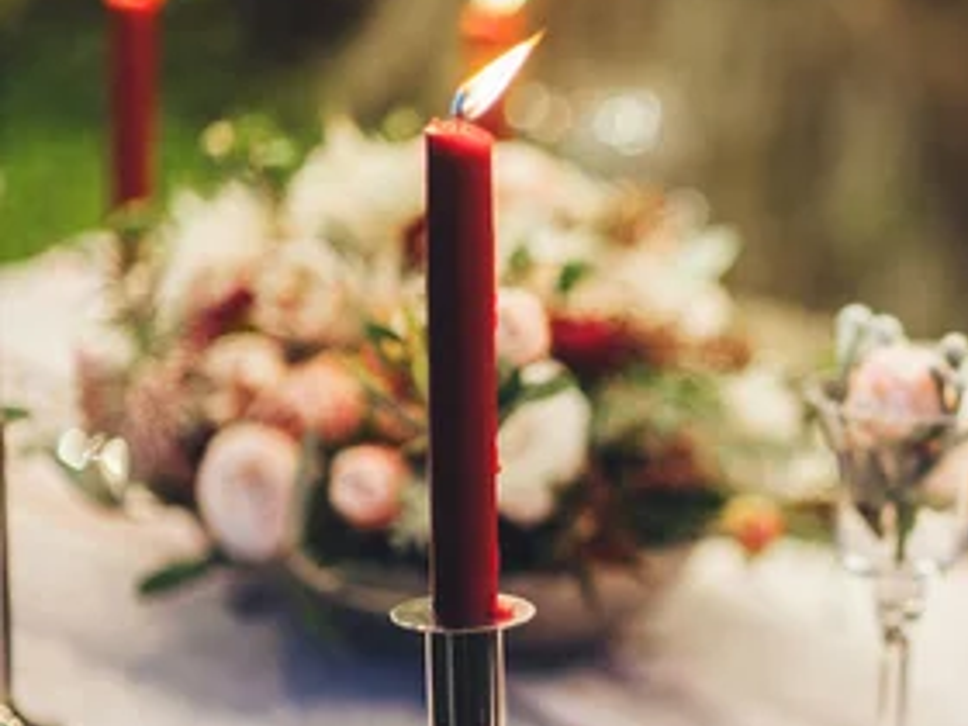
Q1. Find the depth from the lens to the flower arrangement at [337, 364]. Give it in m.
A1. Depth: 1.812 meters.

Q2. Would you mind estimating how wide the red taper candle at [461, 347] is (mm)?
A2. Approximately 22 millimeters.

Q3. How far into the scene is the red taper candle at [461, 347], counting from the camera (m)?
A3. It's 1.342 meters away.

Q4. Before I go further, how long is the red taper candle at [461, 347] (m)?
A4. It measures roughly 0.175 meters.

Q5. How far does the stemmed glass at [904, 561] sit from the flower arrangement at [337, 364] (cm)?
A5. ~31.8 centimeters

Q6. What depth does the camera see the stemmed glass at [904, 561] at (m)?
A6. I'd say 1.631 meters.

